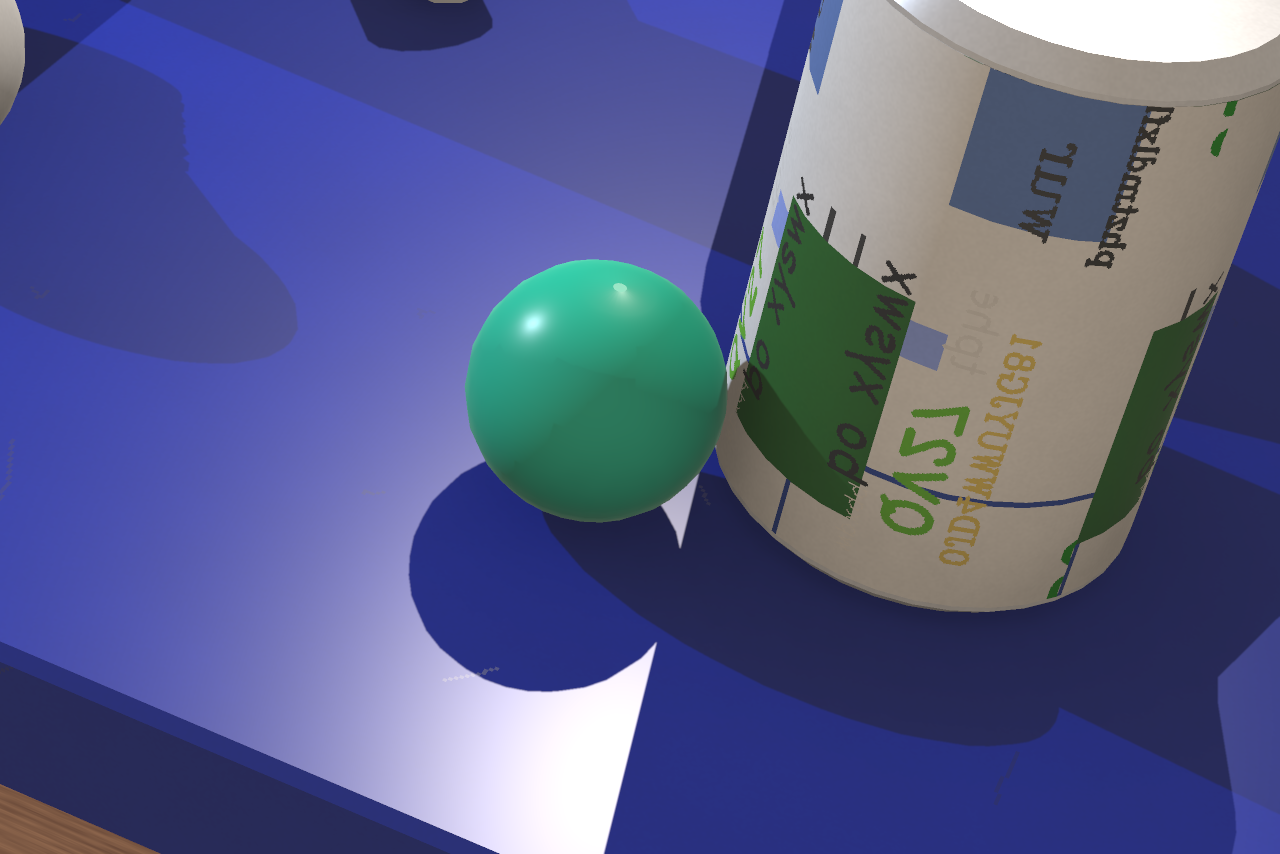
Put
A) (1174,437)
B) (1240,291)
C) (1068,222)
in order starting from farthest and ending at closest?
(1240,291)
(1174,437)
(1068,222)

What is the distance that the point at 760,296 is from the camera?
1.691 ft

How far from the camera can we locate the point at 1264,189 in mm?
641

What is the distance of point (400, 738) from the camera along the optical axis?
0.480 meters

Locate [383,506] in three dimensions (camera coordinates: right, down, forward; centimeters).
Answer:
(-4.2, 1.3, 51.9)

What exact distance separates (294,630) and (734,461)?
8.3cm

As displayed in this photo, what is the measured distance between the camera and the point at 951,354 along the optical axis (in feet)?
1.597

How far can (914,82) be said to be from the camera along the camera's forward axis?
0.466m

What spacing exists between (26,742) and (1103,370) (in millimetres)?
175

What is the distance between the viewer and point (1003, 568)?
20.24 inches

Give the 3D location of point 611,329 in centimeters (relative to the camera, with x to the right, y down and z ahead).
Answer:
(-0.4, -1.5, 49.9)

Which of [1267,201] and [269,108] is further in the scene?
[1267,201]

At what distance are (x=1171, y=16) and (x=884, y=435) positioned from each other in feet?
0.264

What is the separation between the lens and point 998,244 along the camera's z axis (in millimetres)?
473

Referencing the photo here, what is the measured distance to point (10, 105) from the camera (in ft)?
1.821

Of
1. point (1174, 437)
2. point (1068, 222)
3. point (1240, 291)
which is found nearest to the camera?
point (1068, 222)

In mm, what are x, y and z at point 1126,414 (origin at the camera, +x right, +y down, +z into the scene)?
(77, -2, 501)

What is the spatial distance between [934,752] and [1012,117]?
10.4 cm

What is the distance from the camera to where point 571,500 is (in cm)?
50.6

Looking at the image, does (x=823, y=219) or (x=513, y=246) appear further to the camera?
(x=513, y=246)

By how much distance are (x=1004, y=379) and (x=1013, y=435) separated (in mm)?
11
